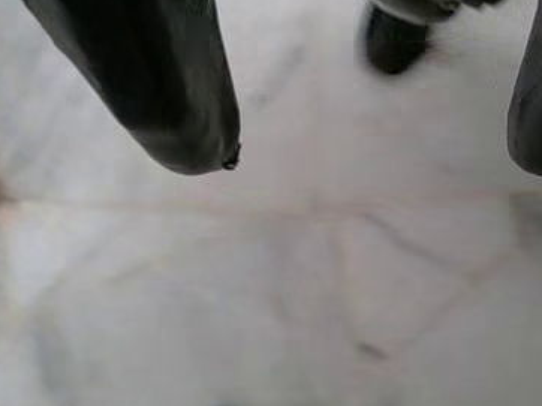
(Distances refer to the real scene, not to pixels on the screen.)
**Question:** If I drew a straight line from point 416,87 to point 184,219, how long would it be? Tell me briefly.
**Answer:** Close to 30.4 cm.

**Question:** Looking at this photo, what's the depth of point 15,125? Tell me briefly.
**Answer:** Roughly 75.7 cm from the viewpoint.

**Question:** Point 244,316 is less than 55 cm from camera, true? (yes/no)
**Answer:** no

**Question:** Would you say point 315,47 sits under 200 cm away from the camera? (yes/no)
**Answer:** yes

